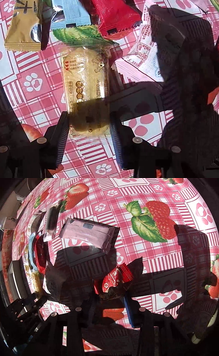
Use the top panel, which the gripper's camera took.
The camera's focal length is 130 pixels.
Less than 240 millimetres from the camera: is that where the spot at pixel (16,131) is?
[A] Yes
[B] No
[A]
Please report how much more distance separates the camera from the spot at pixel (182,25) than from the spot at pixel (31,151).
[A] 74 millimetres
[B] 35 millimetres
[A]
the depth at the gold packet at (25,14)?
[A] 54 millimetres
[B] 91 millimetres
[B]
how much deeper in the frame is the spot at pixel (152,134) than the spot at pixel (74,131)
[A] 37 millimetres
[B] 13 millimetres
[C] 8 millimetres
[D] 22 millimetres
[A]
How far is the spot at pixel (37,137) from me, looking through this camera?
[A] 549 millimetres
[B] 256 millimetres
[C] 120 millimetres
[C]
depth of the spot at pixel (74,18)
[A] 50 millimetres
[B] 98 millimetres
[B]
